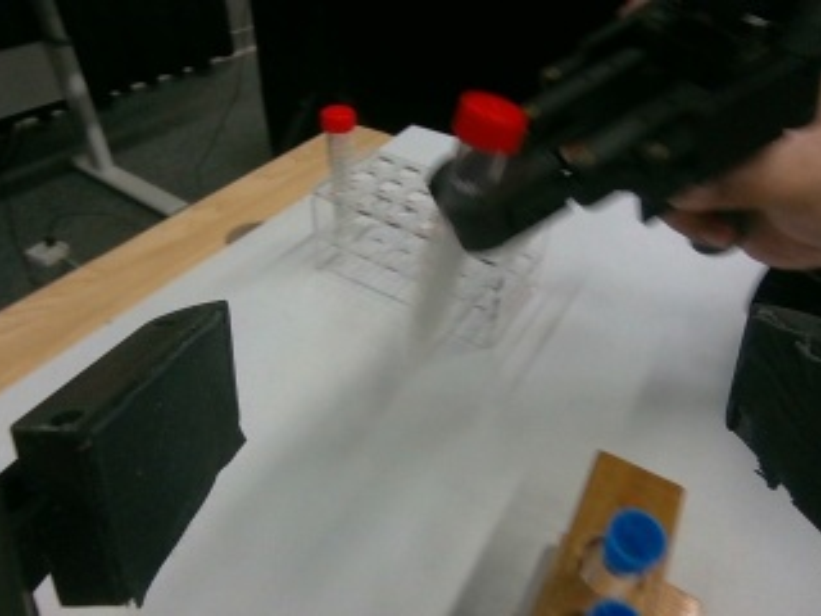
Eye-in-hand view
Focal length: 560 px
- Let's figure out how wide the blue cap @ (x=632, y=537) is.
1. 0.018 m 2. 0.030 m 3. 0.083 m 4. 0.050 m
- 1
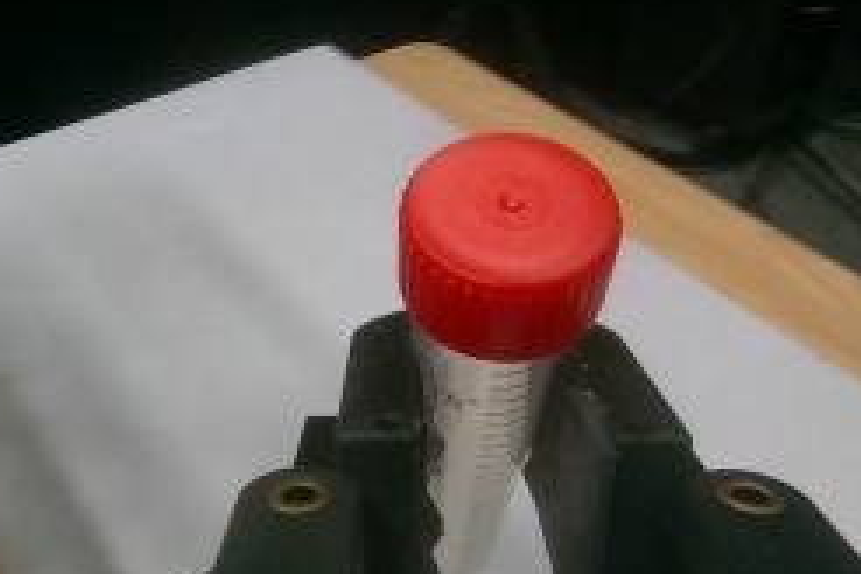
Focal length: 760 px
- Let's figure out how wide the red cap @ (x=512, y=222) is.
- 0.017 m
